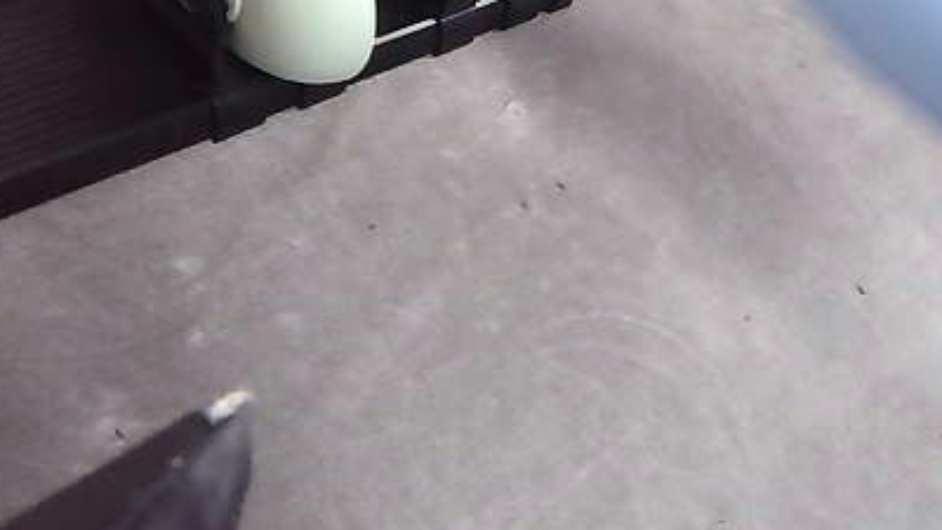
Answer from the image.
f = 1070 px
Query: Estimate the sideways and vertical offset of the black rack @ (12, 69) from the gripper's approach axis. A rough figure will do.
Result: Move 23 cm to the left and 4 cm down.
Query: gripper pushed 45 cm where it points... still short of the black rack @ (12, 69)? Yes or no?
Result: No
